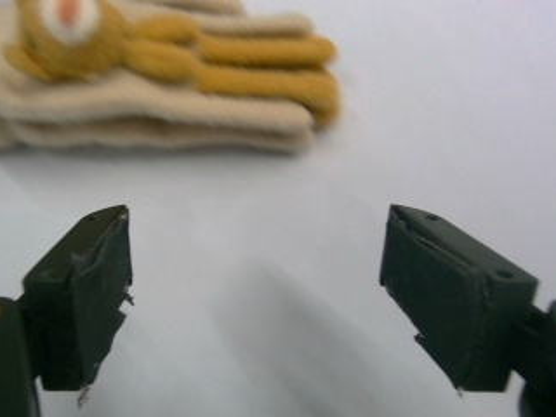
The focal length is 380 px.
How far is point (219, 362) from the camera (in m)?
0.131
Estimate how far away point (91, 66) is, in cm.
14.4
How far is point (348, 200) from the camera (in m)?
0.162
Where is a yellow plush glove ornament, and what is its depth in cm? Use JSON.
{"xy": [80, 40], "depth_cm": 13.5}
